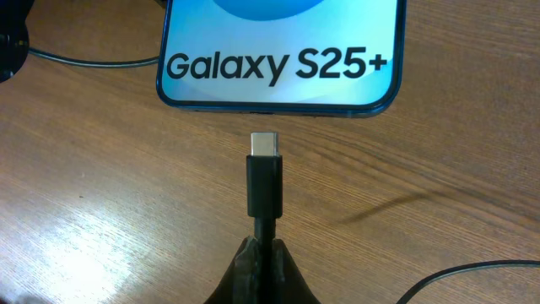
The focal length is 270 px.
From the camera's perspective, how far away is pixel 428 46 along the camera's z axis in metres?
0.309

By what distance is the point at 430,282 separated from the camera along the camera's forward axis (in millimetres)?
257

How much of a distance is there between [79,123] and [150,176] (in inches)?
6.03

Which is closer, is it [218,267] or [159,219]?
[218,267]

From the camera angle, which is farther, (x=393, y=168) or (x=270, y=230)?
(x=393, y=168)

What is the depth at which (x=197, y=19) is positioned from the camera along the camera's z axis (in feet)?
0.303

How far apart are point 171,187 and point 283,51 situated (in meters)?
0.296

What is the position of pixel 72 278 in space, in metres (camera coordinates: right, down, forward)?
(-0.248, 0.161, 0.344)

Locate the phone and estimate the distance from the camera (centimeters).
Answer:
(278, 58), 8.3 centimeters

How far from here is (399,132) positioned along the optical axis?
0.295 meters

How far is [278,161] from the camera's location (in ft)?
0.302

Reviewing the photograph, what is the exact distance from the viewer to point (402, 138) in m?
0.293

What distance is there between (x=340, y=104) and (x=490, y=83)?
303 millimetres

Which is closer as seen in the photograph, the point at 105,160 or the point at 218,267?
the point at 218,267

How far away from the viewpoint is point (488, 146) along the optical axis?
27.1 centimetres

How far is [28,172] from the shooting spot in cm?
40.1

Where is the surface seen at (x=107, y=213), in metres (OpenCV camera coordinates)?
(-0.208, 0.081, 0.354)

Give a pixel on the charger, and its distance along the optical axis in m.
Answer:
(263, 186), 0.092 m
